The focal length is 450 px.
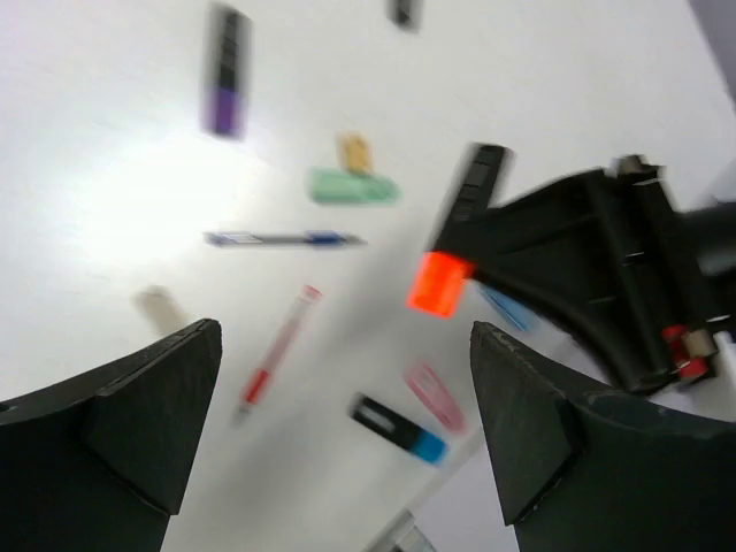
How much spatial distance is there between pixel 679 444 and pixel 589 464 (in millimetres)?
23

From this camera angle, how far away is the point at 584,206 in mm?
220

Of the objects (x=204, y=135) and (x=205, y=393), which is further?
(x=204, y=135)

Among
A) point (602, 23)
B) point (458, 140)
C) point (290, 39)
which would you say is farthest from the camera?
point (602, 23)

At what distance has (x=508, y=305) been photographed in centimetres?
47.9

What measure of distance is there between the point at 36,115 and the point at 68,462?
0.36 m

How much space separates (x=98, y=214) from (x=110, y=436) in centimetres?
32.1

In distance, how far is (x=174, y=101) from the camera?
37.4 cm

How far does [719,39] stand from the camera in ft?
2.05

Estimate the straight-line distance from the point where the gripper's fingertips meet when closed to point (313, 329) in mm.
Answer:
268

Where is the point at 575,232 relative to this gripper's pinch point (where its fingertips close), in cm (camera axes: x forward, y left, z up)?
(6.7, -10.9, 4.0)

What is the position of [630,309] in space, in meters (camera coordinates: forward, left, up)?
(0.187, -0.113, -0.012)

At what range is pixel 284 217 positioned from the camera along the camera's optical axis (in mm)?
405

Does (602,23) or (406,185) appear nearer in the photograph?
(406,185)

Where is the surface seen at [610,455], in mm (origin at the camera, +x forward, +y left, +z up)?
(64, -36, -25)

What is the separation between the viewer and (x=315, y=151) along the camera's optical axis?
41.6 cm

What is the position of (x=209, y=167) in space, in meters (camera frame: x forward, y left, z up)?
(0.383, 0.127, 0.096)

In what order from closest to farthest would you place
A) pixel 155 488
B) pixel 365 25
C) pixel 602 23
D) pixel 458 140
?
pixel 155 488, pixel 365 25, pixel 458 140, pixel 602 23

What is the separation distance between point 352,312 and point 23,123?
0.989ft

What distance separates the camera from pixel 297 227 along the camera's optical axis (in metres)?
0.41

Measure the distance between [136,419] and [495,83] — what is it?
501 millimetres

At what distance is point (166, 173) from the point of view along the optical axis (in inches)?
14.61

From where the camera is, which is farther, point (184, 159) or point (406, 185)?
point (406, 185)

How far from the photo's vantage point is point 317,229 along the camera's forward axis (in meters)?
0.42

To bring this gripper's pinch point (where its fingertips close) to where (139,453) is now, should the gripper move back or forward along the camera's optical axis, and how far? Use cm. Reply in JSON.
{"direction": "back", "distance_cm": 5.3}

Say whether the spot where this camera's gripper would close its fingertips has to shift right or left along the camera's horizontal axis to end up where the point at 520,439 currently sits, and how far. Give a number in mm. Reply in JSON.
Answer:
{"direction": "right", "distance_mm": 41}

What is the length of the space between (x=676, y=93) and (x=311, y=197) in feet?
1.72
